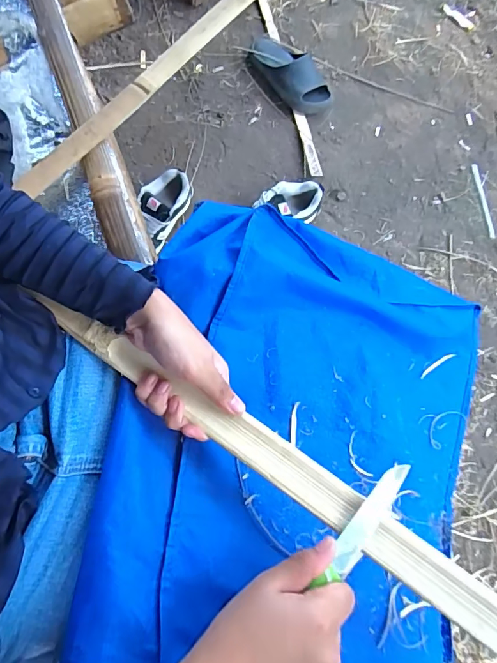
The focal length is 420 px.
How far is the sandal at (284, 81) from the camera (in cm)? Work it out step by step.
Edges: (257, 38), (324, 112)
Real size ≈ 29.3 cm
Apparent size = sqrt((324 - 257)^2 + (112 - 38)^2) = 100 px
Distance from the camera = focal length * real size / apparent size = 420 * 29.3 / 100 = 123.1 cm
